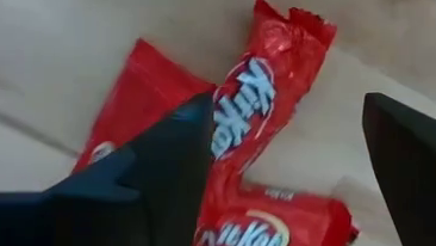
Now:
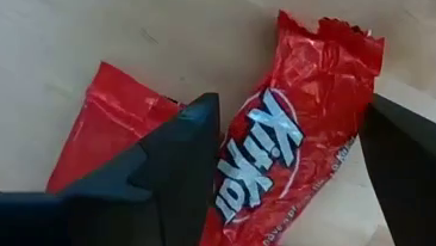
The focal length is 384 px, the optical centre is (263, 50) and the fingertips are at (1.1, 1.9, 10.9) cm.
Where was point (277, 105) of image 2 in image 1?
[260, 70]
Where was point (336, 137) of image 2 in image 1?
[297, 93]
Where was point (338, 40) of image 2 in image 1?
[303, 24]
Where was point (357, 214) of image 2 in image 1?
[320, 151]
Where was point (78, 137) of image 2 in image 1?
[117, 94]
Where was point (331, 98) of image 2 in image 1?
[296, 65]
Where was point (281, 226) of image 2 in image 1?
[251, 159]
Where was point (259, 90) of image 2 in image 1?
[245, 58]
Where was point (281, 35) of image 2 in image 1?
[262, 19]
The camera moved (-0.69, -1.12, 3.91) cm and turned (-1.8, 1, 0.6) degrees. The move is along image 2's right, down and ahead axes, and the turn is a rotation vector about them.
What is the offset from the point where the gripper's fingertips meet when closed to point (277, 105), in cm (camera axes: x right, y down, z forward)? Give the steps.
Same point in image 1: (260, 70)
Lens distortion: small
Corrected for the turn = (260, 70) rotated by (1.8, -1, -0.6) degrees = (253, 58)
Shift in y = 58 - 105 = -47 px
Pixels from centre = 58 - 50 = 8 px
Depth = (focal length * move down - pixels from centre * move ahead) / shift = (384 * (-1.12) - 8 * 3.91) / (-47) = (-430.08 - 31.28) / (-47) = -461.36 / (-47) = 9.8 cm
Right of the camera = (x - centre x) * depth / focal length = (277 - 263) * 9.8 / 384 = 0.4 cm
Down from the camera = (y - centre y) * depth / focal length = (105 - 50) * 9.8 / 384 = 1.4 cm
From the fingertips = (right, down, depth) - fingertips = (0.4, 1.4, 9.8) - (1.1, 1.9, 10.9) = (-0.7, -0.5, -1.1) cm
Between the fingers? yes
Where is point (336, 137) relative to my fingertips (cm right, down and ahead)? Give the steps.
Same point in image 1: (297, 93)
Lens distortion: small
Corrected for the turn = (297, 93) rotated by (1.8, -1, -0.6) degrees = (291, 80)
Shift in y = 80 - 137 = -57 px
Pixels from centre = 80 - 50 = 30 px
Depth = (focal length * move down - pixels from centre * move ahead) / shift = (384 * (-1.12) - 30 * 3.91) / (-57) = (-430.08 - 117.3) / (-57) = -547.38 / (-57) = 9.6 cm
Right of the camera = (x - centre x) * depth / focal length = (336 - 263) * 9.6 / 384 = 1.8 cm
Down from the camera = (y - centre y) * depth / focal length = (137 - 50) * 9.6 / 384 = 2.2 cm
From the fingertips = (right, down, depth) - fingertips = (1.8, 2.2, 9.6) - (1.1, 1.9, 10.9) = (0.7, 0.3, -1.3) cm
Between the fingers? yes
